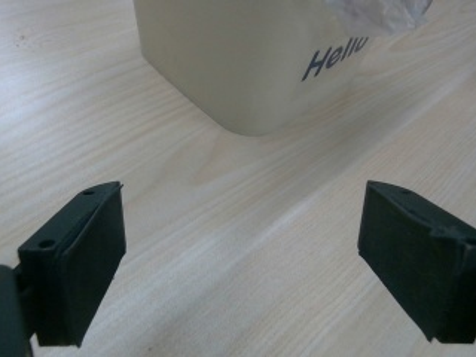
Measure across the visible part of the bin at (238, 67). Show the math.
Actual size ≈ 15.1 cm
Opposite edges: (153, 67), (354, 67)
Size in pixels = 354 − 153 = 201 px
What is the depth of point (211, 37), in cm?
18.1
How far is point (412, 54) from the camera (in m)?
0.304
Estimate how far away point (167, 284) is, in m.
0.157
